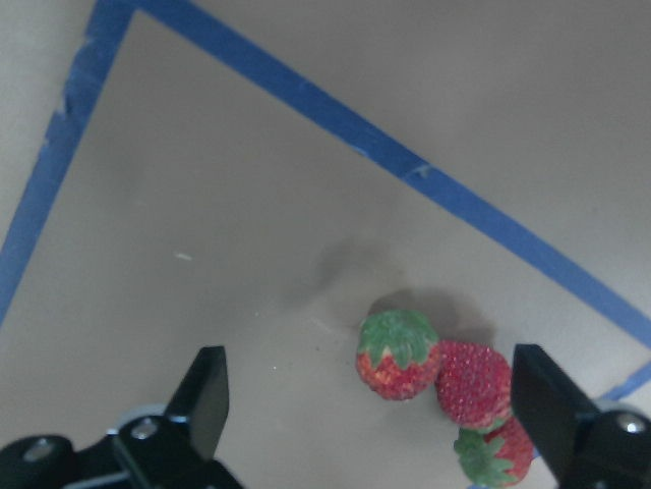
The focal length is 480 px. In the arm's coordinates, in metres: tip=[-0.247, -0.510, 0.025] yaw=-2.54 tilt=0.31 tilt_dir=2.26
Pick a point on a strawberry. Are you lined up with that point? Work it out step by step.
Strawberry: at (399, 351)
Going straight down, the gripper lands at: (365, 333)
Error right in the image: about 0.011 m
Error up in the image: about -0.002 m
Image right, in the arm's axes = (cos(yaw), sin(yaw)) = (cos(-2.54), sin(-2.54)) = (-0.824, -0.566)
Image up, in the arm's axes = (-sin(yaw), cos(yaw)) = (0.566, -0.824)
Move = error right * image right + error up * image up = 0.011 * (-0.824, -0.566) + (-0.002) * (0.566, -0.824) = (-0.010, -0.005) m
New position = tip + move = (-0.247, -0.510) + (-0.010, -0.005) = (-0.257, -0.515) m
Length of the move = sqrt((-0.010)^2 + (-0.005)^2) = 0.011 m
Lined up (within 0.02 m)? 0.011 < 0.02, so yes
